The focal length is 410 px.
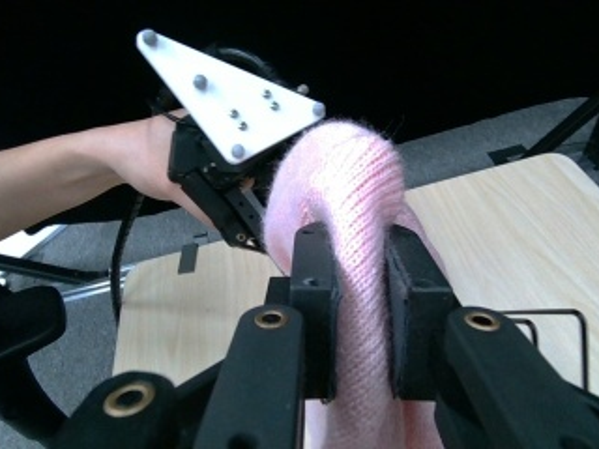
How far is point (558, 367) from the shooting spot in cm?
36.2

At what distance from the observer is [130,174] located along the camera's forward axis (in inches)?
11.56

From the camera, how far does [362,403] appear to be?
8.1 centimetres

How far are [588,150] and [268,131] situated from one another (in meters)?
1.529

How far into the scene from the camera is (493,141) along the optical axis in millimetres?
1408

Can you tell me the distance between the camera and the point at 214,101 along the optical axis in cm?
19.4

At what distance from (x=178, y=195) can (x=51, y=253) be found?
1491 mm

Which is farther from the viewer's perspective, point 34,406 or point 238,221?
point 34,406

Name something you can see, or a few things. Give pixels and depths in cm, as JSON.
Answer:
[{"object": "cloth", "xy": [352, 281], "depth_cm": 8.7}]

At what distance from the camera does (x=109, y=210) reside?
131.0cm

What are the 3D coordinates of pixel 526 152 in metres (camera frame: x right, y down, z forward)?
(0.750, -0.238, 1.313)

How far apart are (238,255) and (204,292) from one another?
0.202ft

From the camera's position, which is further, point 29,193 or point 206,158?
point 29,193

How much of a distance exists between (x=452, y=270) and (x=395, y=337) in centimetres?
39.4

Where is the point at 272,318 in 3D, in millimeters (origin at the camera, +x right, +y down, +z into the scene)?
(-5, 16, 71)

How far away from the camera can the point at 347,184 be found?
0.095 metres

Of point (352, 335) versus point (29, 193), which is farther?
point (29, 193)

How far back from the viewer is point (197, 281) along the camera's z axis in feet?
1.638
